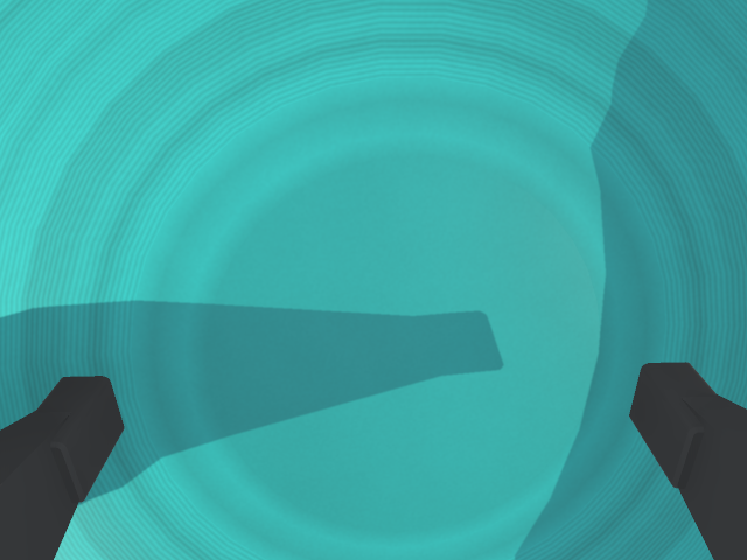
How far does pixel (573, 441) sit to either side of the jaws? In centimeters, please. right: 3.9
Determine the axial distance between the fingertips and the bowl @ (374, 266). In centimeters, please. 1.8
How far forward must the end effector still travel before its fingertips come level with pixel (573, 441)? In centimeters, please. 1.2
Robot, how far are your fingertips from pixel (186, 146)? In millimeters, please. 50
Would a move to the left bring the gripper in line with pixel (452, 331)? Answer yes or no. no
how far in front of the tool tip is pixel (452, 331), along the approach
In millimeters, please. 16
